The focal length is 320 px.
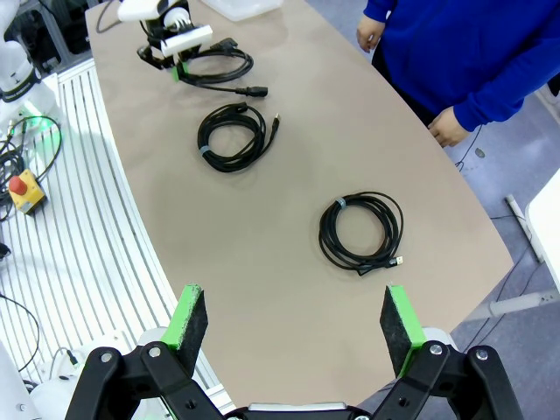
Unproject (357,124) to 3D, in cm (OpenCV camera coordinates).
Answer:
(15.3, -18.8, 60.7)

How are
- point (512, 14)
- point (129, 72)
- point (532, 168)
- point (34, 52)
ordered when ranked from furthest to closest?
point (532, 168), point (34, 52), point (129, 72), point (512, 14)

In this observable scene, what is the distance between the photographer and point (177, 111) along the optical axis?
0.57m

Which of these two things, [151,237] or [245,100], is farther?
[245,100]

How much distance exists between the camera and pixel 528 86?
0.47 meters

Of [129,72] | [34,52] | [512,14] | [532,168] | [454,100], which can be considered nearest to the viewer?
[512,14]

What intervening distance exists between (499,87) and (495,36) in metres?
0.11

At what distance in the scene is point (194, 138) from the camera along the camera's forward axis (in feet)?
1.82

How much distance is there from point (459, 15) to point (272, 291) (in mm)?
660

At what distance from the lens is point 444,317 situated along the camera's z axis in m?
0.48

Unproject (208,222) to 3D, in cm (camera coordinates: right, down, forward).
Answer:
(-11.7, 0.7, 50.1)

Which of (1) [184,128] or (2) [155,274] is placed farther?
(2) [155,274]

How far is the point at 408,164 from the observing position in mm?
587

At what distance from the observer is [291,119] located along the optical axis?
23.35 inches

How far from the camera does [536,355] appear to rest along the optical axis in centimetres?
130.6

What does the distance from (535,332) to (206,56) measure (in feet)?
6.91

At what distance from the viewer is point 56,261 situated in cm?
58.1

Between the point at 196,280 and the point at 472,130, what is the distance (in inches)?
26.58

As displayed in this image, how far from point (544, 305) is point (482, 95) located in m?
1.69

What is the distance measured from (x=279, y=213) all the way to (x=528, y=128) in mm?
2649

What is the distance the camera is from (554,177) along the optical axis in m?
0.66

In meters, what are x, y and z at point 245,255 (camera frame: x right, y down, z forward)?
(-0.056, 0.059, 0.488)
